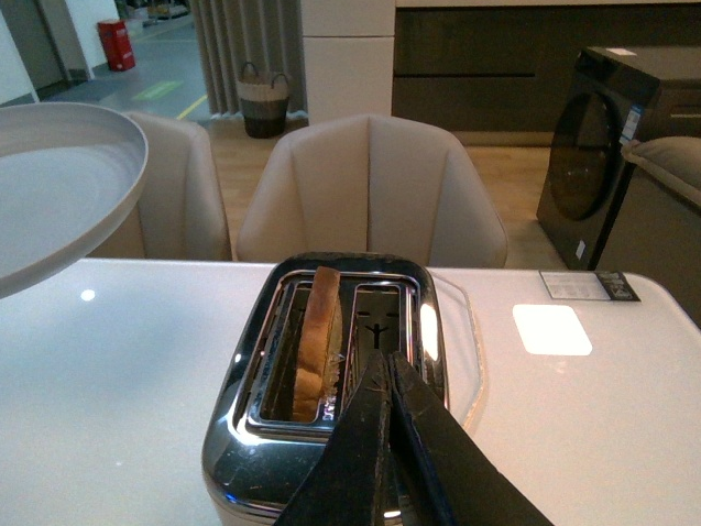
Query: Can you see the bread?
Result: Yes.
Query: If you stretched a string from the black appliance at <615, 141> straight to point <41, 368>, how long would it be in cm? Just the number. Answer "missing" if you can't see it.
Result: 185.3
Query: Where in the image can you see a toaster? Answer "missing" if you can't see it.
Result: <327, 373>
